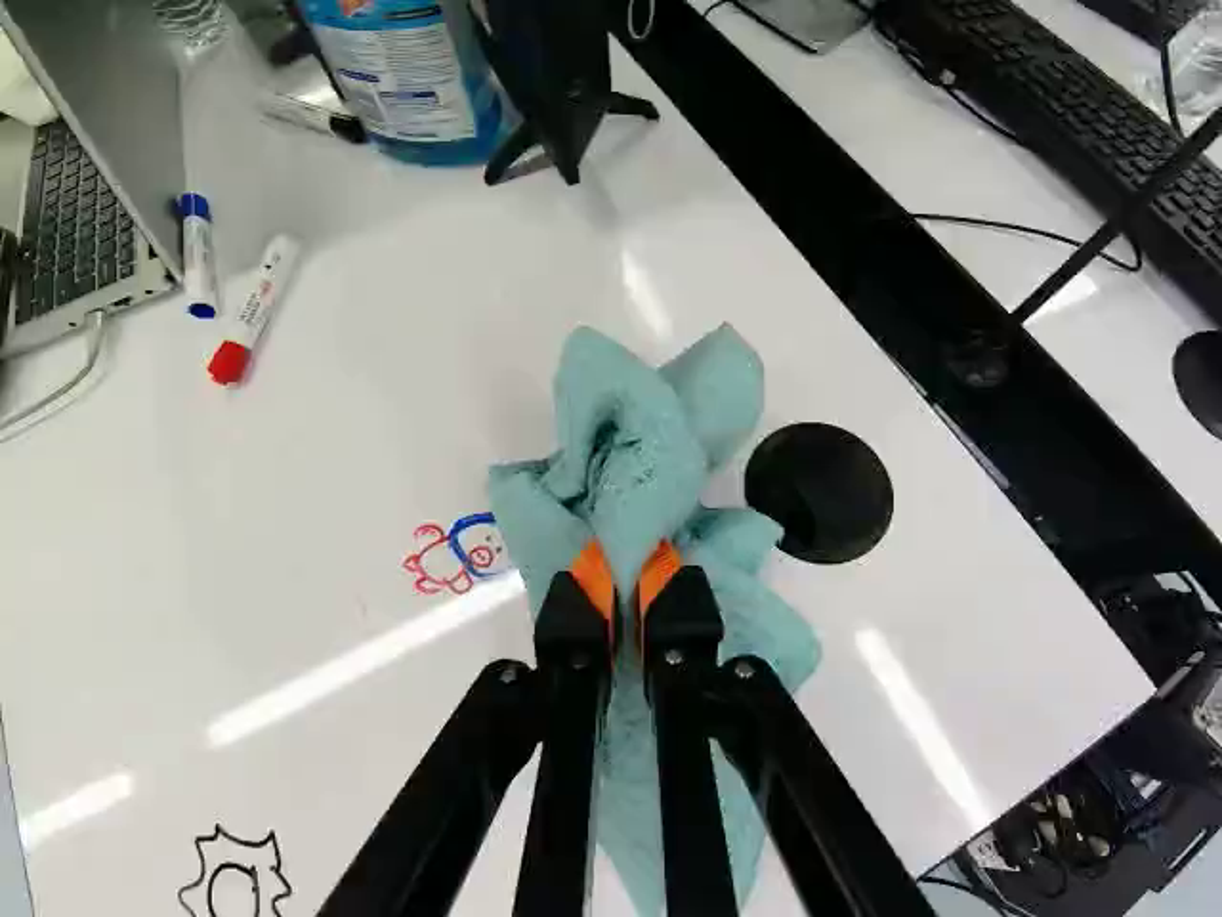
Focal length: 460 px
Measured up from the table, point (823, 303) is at 0.0 centimeters.
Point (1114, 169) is 3.2 centimeters above the table.
